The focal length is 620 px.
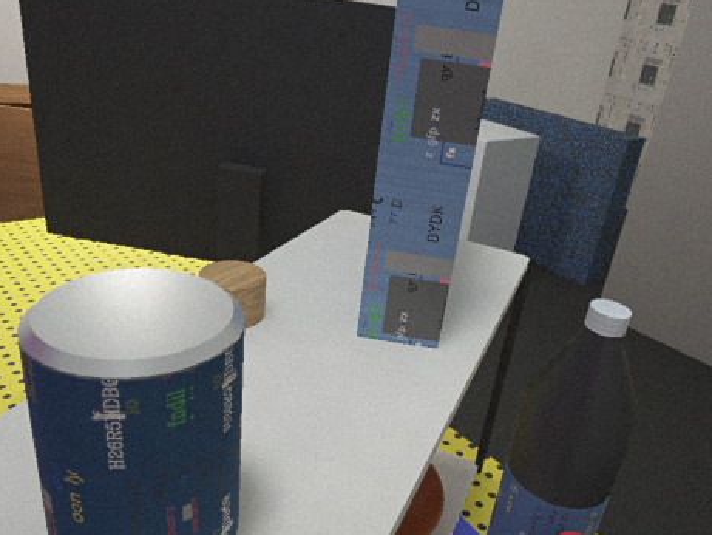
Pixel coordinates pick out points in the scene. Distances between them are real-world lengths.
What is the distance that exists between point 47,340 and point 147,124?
652mm

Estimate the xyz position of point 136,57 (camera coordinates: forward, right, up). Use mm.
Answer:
(765, -261, 250)

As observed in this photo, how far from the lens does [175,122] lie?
78.9 centimetres

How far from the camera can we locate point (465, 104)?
363 mm

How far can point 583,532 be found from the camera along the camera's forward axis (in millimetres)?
485

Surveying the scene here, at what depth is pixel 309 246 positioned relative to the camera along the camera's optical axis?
57.5 cm

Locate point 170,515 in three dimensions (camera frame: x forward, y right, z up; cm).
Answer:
(22.0, -6.5, -8.8)

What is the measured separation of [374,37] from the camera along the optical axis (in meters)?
0.71

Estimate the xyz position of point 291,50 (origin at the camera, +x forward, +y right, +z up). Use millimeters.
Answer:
(730, -74, 250)

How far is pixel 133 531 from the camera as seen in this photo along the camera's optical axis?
217mm

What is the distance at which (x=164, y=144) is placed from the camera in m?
0.80

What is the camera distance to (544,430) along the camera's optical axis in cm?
46.0

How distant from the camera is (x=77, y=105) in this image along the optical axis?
0.80 m

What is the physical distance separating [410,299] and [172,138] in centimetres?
49.9
